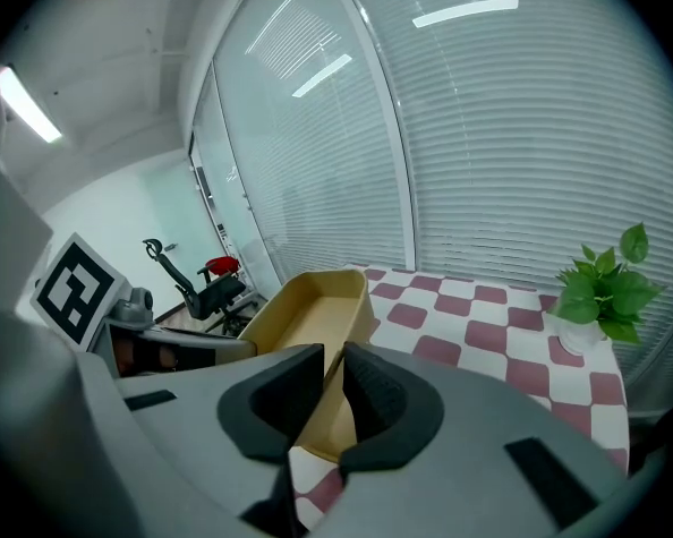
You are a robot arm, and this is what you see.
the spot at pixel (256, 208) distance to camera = 1.056 m.
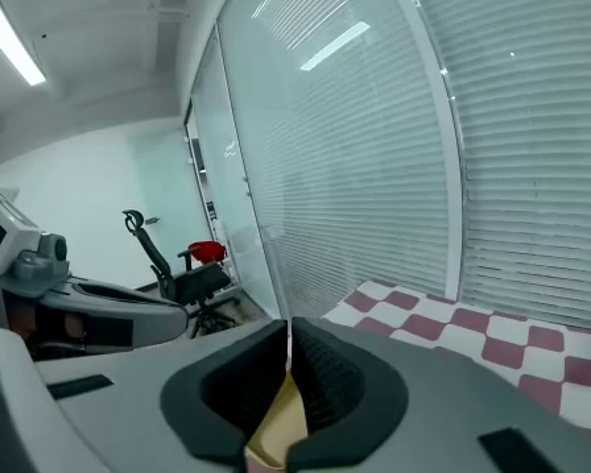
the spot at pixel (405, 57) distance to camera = 0.322 m.
